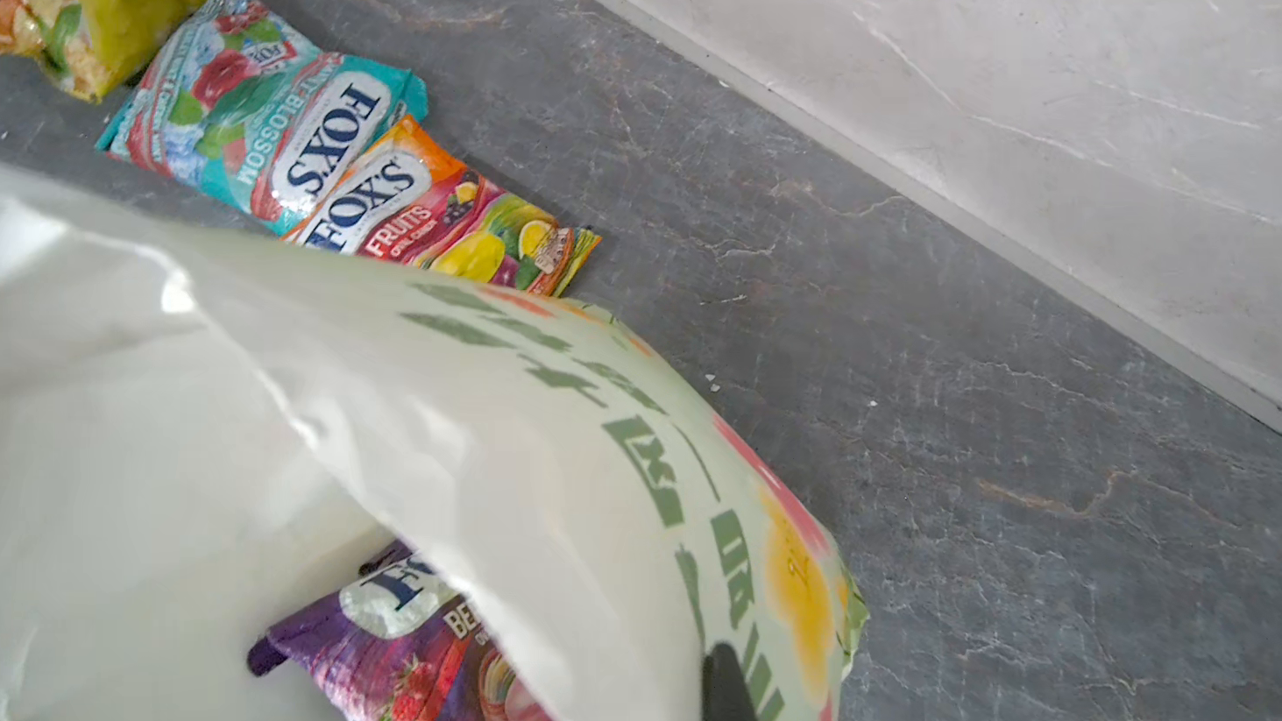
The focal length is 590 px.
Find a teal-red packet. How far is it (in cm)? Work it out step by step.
Pixel: (252, 115)
Edges: (154, 59), (354, 159)
Apparent size = sqrt((354 - 154)**2 + (159 - 59)**2) = 224 px
Actual size ~ 13.2 cm
Distance = focal length * actual size / apparent size = 590 * 13.2 / 224 = 34.8 cm
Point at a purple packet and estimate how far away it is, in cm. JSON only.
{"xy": [381, 636], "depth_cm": 22.4}
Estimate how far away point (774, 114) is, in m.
0.465
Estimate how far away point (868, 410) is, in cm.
38.4
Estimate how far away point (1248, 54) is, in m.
0.306
